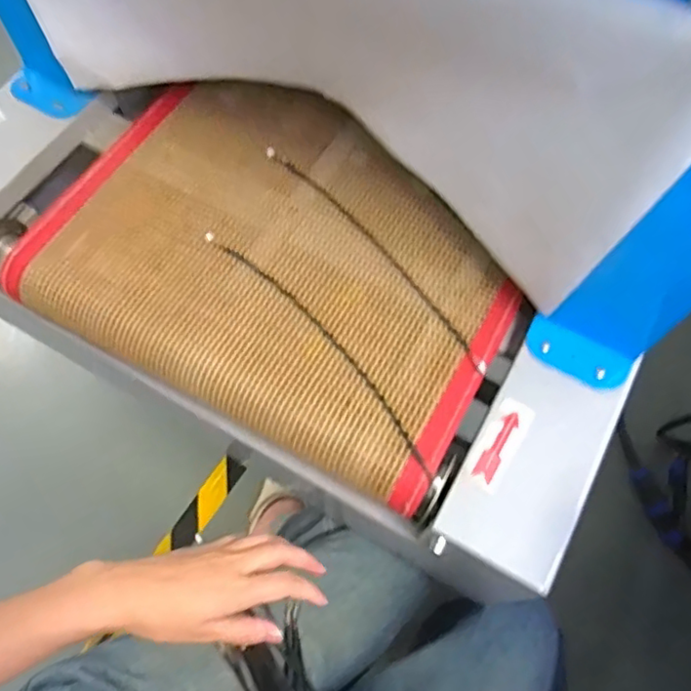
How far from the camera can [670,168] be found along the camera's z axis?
0.314 meters

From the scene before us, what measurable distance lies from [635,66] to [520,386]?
0.232 m

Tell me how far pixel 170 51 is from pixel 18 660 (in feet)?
1.483

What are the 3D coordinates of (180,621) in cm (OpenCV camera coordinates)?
(-10.8, 17.9, 39.4)

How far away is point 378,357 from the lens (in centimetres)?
47.6

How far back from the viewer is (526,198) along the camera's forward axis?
0.413 m

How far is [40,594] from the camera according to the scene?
1.243 feet

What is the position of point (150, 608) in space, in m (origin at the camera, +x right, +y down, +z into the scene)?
(-0.125, 0.169, 0.390)

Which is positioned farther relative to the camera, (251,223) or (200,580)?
(251,223)

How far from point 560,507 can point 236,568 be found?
0.743 ft

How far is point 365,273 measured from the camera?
0.511m

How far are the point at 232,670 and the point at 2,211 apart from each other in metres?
0.434

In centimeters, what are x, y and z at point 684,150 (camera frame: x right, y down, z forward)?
(16.9, -9.7, 30.2)

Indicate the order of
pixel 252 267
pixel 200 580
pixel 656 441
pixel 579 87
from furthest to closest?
pixel 656 441 → pixel 252 267 → pixel 200 580 → pixel 579 87

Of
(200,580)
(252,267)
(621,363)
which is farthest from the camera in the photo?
(252,267)

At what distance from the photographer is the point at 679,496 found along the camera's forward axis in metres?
1.007

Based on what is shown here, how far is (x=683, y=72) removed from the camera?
10.84 inches

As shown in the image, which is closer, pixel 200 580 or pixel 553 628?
pixel 200 580

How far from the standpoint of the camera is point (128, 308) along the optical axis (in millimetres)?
495

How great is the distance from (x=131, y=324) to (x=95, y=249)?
0.073 m

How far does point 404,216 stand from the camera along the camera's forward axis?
1.785ft

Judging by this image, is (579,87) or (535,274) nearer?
(579,87)

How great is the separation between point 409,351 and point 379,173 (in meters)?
0.190
